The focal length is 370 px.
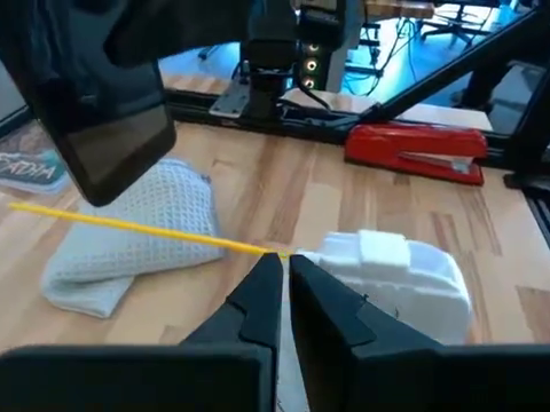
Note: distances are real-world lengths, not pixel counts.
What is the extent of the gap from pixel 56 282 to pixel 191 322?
4.90 inches

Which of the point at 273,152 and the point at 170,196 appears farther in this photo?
the point at 273,152

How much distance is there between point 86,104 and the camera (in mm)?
170

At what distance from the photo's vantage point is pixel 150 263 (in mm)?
338

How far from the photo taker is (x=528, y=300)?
1.192 feet

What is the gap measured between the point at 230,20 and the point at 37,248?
1.030 ft

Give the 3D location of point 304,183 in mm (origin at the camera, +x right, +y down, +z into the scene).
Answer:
(36, -28, 479)

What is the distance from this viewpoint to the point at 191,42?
198 millimetres

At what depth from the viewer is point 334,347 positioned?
6.6cm

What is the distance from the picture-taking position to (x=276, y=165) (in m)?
0.505

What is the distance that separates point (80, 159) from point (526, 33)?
48.0 centimetres

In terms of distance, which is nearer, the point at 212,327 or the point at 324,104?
the point at 212,327

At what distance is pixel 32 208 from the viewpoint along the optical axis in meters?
0.412

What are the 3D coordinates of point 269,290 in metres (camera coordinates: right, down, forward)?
(-0.001, 0.018, 0.079)

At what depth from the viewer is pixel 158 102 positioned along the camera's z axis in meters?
0.211

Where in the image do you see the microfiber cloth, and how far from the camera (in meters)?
(131, 234), 0.341 meters

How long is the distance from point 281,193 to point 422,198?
175mm

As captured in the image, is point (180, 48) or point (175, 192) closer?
point (180, 48)
